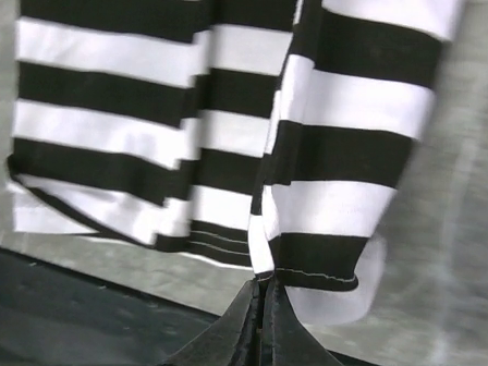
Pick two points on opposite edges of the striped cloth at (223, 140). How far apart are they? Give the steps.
Real size: about 20.2 cm
Edge pixels: (13, 127), (410, 153)
Size in the image = sqrt((410 - 13)^2 + (153 - 127)^2) = 398 px
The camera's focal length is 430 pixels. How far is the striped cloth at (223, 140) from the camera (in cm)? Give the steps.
Depth = focal length * real size / size in the image = 430 * 20.2 / 398 = 21.8 cm
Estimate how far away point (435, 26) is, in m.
0.175
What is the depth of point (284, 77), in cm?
18.9
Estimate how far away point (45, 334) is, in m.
0.265
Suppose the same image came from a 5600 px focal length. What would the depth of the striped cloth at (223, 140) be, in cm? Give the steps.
Depth = focal length * real size / size in the image = 5600 * 20.2 / 398 = 284.2 cm
